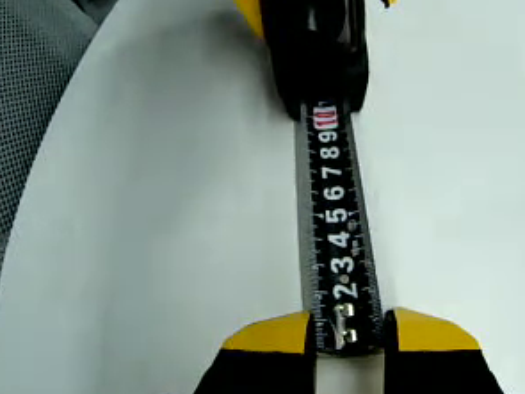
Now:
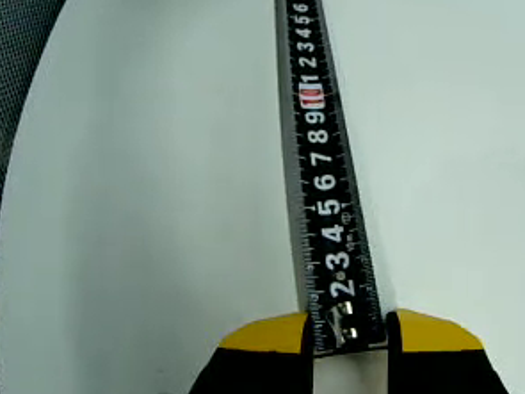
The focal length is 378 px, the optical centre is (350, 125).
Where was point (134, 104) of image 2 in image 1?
[115, 376]
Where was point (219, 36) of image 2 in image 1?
[216, 299]
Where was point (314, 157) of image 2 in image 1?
moved
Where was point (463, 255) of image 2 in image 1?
out of view
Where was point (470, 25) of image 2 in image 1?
out of view
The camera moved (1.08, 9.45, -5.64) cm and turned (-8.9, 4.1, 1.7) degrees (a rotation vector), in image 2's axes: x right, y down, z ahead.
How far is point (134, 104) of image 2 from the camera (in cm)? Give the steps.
In image 1: (115, 376)
Lens distortion: too large to triangulate
Estimated depth ≈ 16.5 cm
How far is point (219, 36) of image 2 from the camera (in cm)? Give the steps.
In image 1: (216, 299)
Lens distortion: too large to triangulate
Estimated depth ≈ 18.8 cm
